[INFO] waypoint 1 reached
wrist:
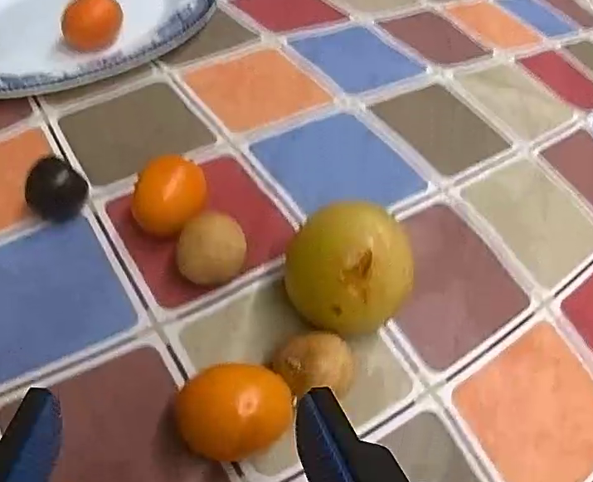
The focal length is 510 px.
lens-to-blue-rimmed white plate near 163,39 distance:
283 millimetres
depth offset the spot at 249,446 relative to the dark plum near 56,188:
-51 millimetres
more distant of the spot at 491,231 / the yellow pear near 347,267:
the spot at 491,231
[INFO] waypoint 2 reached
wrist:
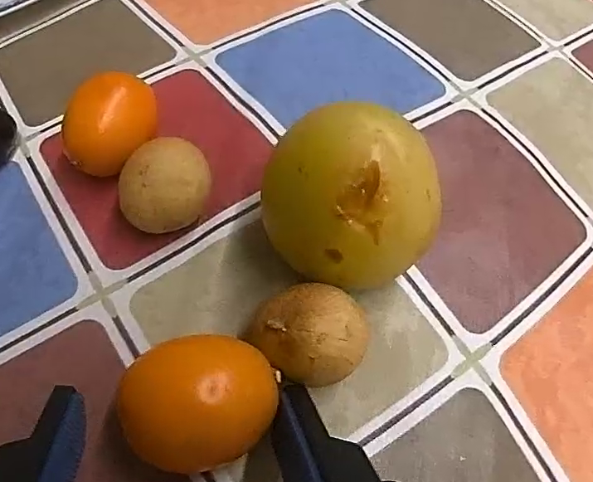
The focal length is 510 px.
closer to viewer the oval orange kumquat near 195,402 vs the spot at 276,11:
the oval orange kumquat near 195,402
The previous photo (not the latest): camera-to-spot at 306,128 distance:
262 millimetres
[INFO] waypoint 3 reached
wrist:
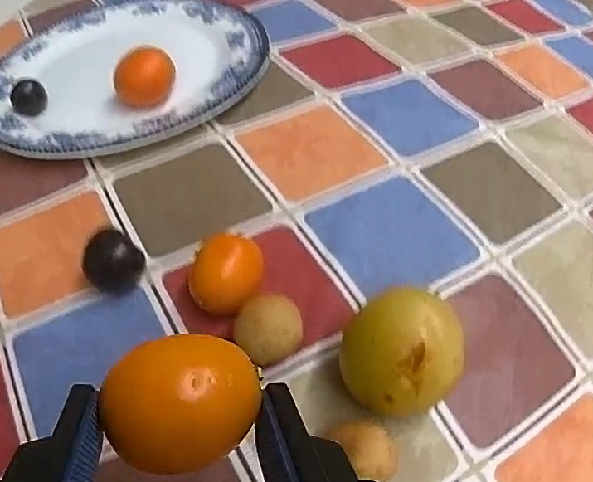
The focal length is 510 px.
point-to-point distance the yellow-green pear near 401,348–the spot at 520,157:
185 millimetres
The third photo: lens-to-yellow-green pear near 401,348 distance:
163 millimetres
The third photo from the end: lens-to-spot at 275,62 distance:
297 millimetres
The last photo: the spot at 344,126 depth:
300 millimetres
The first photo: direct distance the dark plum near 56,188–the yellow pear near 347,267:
126 millimetres
